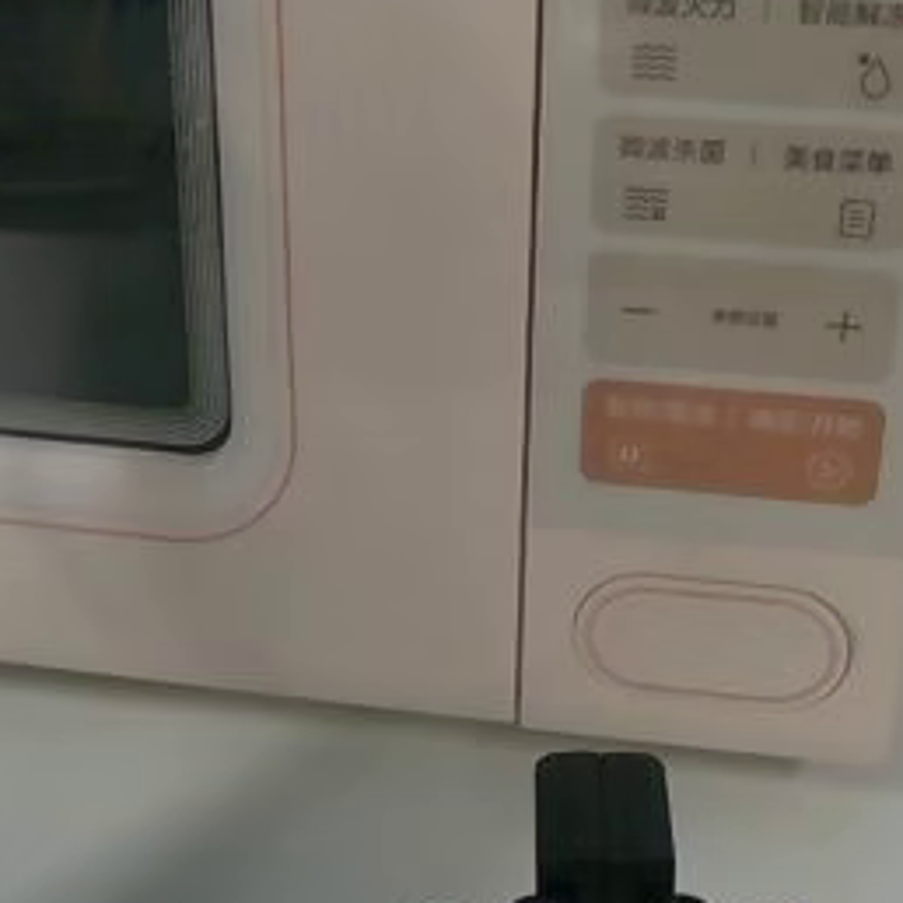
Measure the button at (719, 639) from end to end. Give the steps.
Actual size ≈ 5.7 cm
Edges: (575, 624), (850, 654)
Apparent size = √((850 − 575)² + (654 − 624)²) = 277 px
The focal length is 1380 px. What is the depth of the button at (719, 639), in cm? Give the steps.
Distance from the camera = focal length × actual size ÷ apparent size = 1380 × 5.7 ÷ 277 = 28.4 cm
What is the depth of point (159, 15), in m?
0.26
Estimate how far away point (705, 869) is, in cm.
28.4
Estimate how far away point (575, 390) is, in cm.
27.2
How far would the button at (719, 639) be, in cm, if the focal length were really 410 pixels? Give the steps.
Distance from the camera = focal length × actual size ÷ apparent size = 410 × 5.7 ÷ 277 = 8.4 cm
